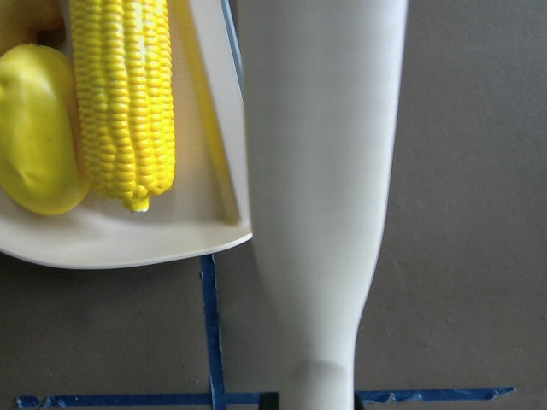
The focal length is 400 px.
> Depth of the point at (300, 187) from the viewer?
approximately 10.2 centimetres
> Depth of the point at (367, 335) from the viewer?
approximately 28.4 centimetres
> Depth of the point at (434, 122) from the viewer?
approximately 25.0 centimetres
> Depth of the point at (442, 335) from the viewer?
approximately 28.1 centimetres
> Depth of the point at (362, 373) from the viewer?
approximately 29.0 centimetres
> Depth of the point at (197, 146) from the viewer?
approximately 25.2 centimetres
